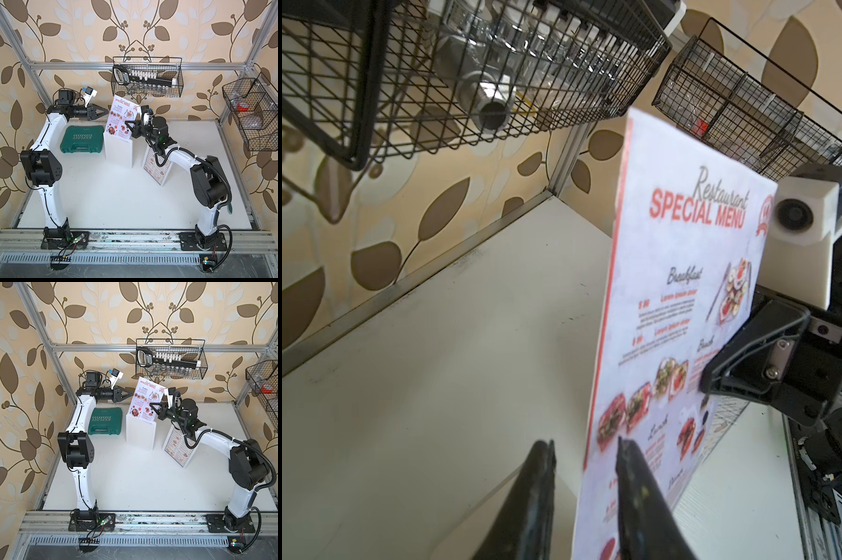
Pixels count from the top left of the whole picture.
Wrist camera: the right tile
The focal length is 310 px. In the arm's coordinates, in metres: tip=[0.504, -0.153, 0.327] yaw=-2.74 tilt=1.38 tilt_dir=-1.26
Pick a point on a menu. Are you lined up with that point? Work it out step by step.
Menu: at (682, 290)
Where the gripper would land, going straight down: (582, 459)
Gap right in the picture ~ 0.025 m
Gap up in the picture ~ 0.048 m
Picture right, in the arm's axes = (cos(yaw), sin(yaw)) = (cos(-2.74), sin(-2.74)) = (-0.920, -0.391)
Picture up, in the arm's axes = (-sin(yaw), cos(yaw)) = (0.391, -0.920)
Move = gap right * picture right + gap up * picture up = 0.025 * (-0.920, -0.391) + 0.048 * (0.391, -0.920) = (-0.004, -0.054) m
New position = tip + move = (0.504, -0.153) + (-0.004, -0.054) = (0.500, -0.207) m
Length of the move = sqrt((-0.004)**2 + (-0.054)**2) = 0.054 m
Lined up (within 0.02 m)? 0.054 >= 0.02, so no
